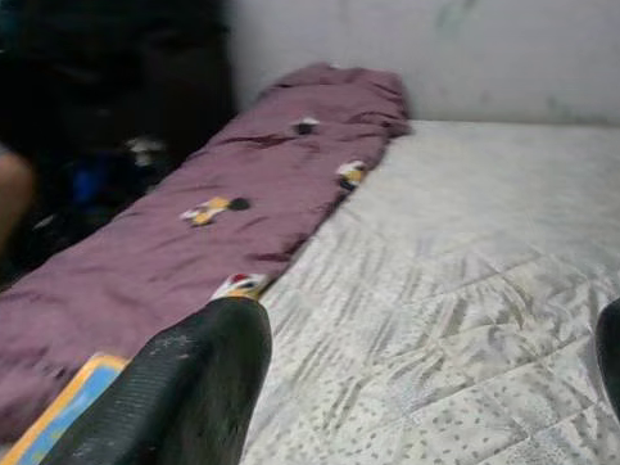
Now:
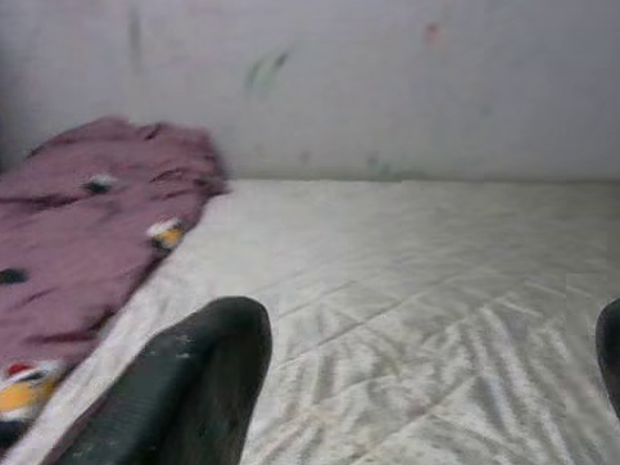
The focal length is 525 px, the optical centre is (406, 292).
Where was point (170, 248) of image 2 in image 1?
[353, 186]
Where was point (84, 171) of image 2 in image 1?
[295, 113]
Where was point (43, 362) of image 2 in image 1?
[254, 275]
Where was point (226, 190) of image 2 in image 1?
[409, 132]
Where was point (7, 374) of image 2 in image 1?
[232, 281]
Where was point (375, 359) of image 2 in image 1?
[503, 307]
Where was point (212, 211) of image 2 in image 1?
[393, 152]
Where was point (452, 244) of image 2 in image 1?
[611, 201]
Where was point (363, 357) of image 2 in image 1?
[493, 304]
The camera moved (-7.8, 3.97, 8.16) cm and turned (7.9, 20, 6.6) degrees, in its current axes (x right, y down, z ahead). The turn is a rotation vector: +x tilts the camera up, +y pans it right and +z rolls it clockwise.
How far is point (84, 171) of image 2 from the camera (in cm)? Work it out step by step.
Match in image 1: (295, 113)
Lens distortion: small
Corrected for the turn = (295, 113) rotated by (-7.9, -20, -6.6) degrees = (68, 197)
Parallax in y = 197 - 171 = 26 px
Pixels from centre = 197 - 292 = -95 px
Depth = (focal length * move down - pixels from centre * move ahead) / parallax = (525 * 3.97 - (-95) * 8.16) / 26 = (2084.25 - (-775.2)) / 26 = 2859.45 / 26 = 110.0 cm
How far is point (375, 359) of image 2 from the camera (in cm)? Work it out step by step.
Match in image 1: (503, 307)
Lens distortion: small
Corrected for the turn = (503, 307) rotated by (-7.9, -20, -6.6) degrees = (323, 380)
Parallax in x = 323 - 375 = -52 px
Pixels from centre = 323 - 406 = -83 px
Depth = (focal length * move right - pixels from centre * move ahead) / parallax = (525 * (-7.8) - (-83) * 8.16) / (-52) = (-4095 - (-677.28)) / (-52) = -3417.72 / (-52) = 65.7 cm
